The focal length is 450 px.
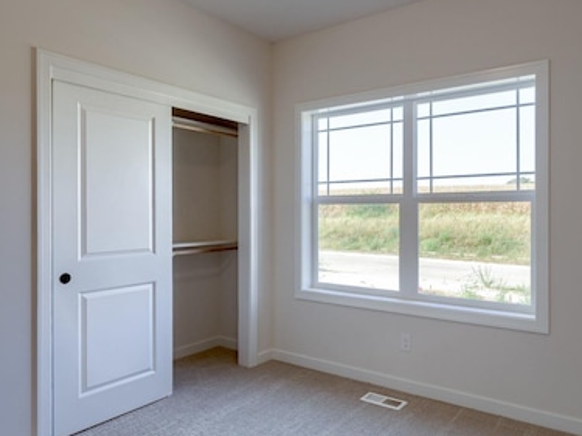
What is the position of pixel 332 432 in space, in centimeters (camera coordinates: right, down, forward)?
(25, 123, 257)

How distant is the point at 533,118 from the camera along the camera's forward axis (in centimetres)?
265

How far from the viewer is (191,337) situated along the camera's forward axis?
414 centimetres

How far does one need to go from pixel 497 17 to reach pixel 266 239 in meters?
2.36

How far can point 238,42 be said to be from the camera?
358 cm

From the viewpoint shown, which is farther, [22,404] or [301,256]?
[301,256]

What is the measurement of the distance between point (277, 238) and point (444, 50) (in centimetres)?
197

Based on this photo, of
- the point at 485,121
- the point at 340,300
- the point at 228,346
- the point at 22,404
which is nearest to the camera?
the point at 22,404

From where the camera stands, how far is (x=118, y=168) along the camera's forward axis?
2.87 meters

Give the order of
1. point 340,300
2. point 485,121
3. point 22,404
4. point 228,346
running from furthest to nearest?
point 228,346 → point 340,300 → point 485,121 → point 22,404

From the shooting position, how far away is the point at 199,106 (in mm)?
3284

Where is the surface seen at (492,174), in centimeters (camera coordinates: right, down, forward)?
(132, -28, 283)

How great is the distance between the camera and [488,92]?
112 inches

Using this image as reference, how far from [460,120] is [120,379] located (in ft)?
9.11

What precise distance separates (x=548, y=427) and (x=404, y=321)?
1.06m

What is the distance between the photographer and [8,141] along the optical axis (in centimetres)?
239

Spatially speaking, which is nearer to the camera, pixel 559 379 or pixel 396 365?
pixel 559 379

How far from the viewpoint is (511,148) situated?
9.04 ft

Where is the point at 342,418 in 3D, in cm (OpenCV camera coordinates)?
(32, 123, 274)

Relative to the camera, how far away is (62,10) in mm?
2592

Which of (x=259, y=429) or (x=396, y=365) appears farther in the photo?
(x=396, y=365)

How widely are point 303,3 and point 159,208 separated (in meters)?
1.73

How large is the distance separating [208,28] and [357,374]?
2.80 meters
